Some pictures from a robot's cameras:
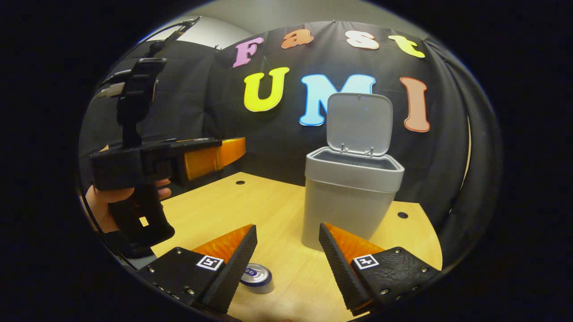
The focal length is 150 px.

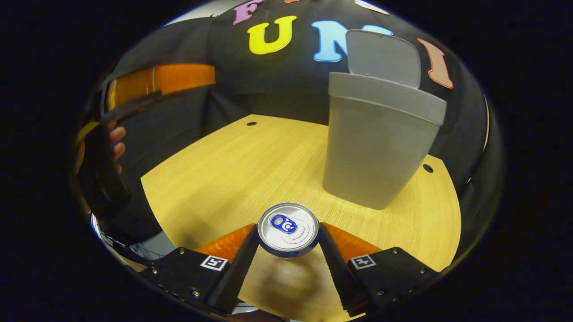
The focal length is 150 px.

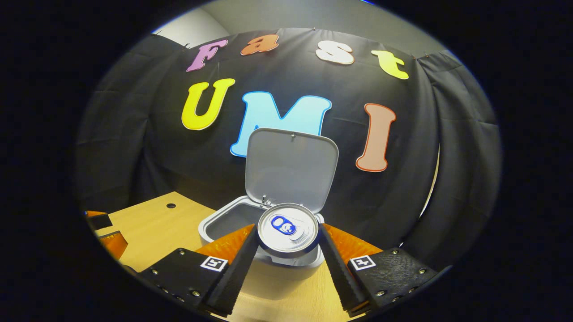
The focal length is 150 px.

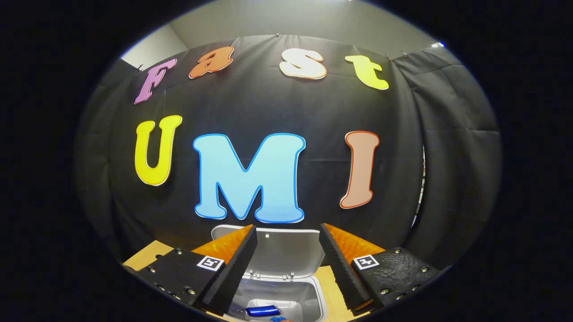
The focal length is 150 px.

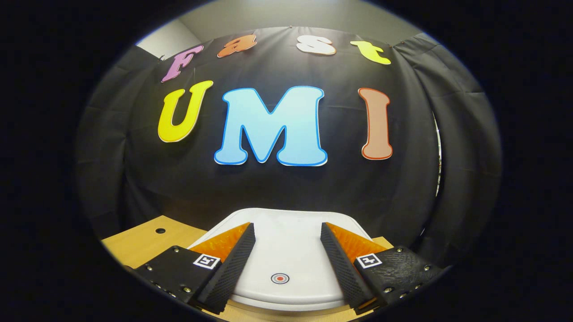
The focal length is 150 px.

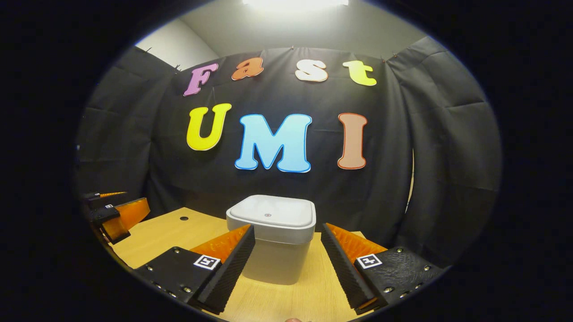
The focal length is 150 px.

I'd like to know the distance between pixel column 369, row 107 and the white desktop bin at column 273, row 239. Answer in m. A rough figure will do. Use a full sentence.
The distance of pixel column 369, row 107 from the white desktop bin at column 273, row 239 is about 0.76 meters.
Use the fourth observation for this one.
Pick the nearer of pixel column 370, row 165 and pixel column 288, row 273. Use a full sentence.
Weighing pixel column 370, row 165 against pixel column 288, row 273 for camera distance, the nearer is pixel column 288, row 273.
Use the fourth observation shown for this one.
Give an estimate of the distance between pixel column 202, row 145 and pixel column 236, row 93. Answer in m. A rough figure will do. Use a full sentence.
Pixel column 202, row 145 and pixel column 236, row 93 are 0.22 meters apart.
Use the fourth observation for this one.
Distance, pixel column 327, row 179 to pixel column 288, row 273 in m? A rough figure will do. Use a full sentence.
Measured point to point, pixel column 327, row 179 and pixel column 288, row 273 are 0.31 meters apart.
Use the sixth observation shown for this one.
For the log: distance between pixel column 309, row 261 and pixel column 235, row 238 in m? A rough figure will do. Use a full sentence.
Pixel column 309, row 261 and pixel column 235, row 238 are 0.46 meters apart.
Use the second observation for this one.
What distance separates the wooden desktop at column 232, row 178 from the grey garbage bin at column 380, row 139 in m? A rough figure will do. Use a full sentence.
The actual distance between the wooden desktop at column 232, row 178 and the grey garbage bin at column 380, row 139 is close to 0.36 meters.
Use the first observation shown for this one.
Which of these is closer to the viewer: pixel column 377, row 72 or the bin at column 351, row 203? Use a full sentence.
Between pixel column 377, row 72 and the bin at column 351, row 203, the lens is nearest to the bin at column 351, row 203.
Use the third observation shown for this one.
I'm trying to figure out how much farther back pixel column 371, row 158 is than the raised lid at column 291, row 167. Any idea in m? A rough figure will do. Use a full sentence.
Relative to the camera, pixel column 371, row 158 is deeper than the raised lid at column 291, row 167 by 0.18 meters.
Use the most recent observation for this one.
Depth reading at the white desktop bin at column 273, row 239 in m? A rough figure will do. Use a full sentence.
The distance between the lens and the white desktop bin at column 273, row 239 is 0.25 meters.
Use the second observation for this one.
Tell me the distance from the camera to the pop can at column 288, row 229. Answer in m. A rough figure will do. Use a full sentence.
The pop can at column 288, row 229 sits 0.12 meters from the camera.
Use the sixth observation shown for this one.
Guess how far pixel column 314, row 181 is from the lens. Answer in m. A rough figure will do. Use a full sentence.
Relative to the camera, pixel column 314, row 181 sits at a depth of 0.63 meters.
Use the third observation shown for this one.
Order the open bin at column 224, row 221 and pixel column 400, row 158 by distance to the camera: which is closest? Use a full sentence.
The open bin at column 224, row 221 and pixel column 400, row 158 differ in depth, and the closer of them is the open bin at column 224, row 221.
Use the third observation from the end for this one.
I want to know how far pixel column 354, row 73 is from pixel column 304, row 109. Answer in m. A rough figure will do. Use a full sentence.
From pixel column 354, row 73 to pixel column 304, row 109 it is 0.32 meters.
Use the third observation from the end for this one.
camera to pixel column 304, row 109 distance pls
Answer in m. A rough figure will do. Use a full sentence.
From where the picture was taken, pixel column 304, row 109 is about 0.40 meters away.
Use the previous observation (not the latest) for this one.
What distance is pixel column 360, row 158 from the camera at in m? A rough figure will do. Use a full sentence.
In camera coordinates, pixel column 360, row 158 has a depth of 0.43 meters.
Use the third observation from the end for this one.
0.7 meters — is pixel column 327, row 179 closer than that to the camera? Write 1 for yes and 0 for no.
1
